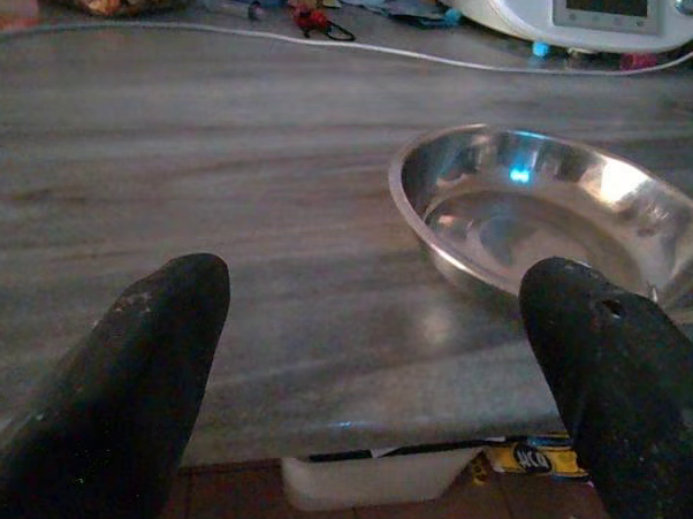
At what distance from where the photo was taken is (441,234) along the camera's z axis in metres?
0.212

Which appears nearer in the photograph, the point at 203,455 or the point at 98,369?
the point at 98,369

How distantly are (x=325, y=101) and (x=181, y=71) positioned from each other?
0.360ft

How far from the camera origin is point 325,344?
6.19 inches

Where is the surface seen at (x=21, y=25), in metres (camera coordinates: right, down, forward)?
(-0.256, -0.184, 0.366)

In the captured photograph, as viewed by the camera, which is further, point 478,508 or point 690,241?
point 478,508

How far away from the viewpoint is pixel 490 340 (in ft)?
0.548

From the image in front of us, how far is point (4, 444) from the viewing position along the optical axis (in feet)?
0.179

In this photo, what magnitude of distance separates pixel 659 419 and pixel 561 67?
47.8 centimetres

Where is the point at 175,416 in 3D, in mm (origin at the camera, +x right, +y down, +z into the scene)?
(-27, 25, 74)

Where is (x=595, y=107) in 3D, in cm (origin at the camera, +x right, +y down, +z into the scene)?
(20.3, -12.4, 37.9)

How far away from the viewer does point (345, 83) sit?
1.165 ft

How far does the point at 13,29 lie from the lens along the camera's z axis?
1.179 feet

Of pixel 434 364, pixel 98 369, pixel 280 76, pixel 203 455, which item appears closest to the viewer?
pixel 98 369

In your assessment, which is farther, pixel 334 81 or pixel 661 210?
pixel 334 81

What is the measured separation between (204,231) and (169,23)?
12.33 inches

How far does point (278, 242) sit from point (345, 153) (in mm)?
91

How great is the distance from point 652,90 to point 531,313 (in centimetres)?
45.3

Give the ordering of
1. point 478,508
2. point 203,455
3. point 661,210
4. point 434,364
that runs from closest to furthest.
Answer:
point 203,455, point 434,364, point 661,210, point 478,508

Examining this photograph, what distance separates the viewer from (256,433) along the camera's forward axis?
0.133 metres

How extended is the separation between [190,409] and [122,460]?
0.77 inches

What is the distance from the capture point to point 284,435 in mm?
134

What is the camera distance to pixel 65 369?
63mm
